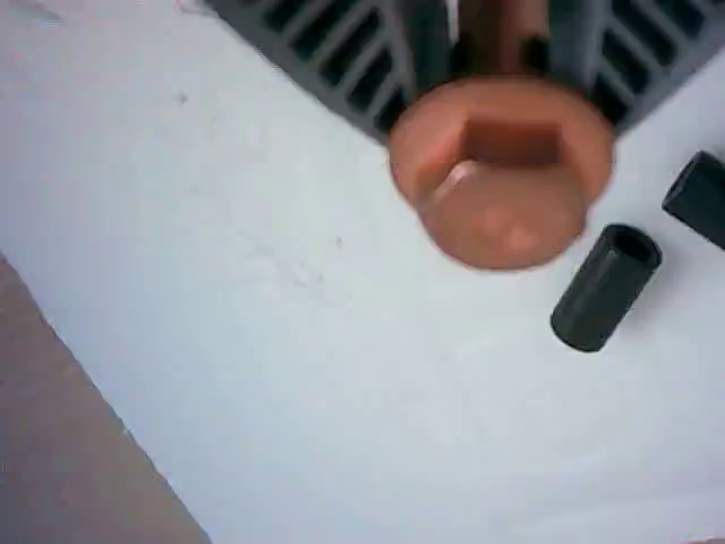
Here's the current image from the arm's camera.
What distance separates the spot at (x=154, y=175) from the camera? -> 24.9cm
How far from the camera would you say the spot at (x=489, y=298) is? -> 26.3cm
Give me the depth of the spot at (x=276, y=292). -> 26.8cm
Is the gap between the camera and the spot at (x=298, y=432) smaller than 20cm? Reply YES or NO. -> NO
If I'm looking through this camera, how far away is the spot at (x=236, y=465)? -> 22.8cm
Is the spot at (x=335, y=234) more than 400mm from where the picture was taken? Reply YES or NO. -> NO
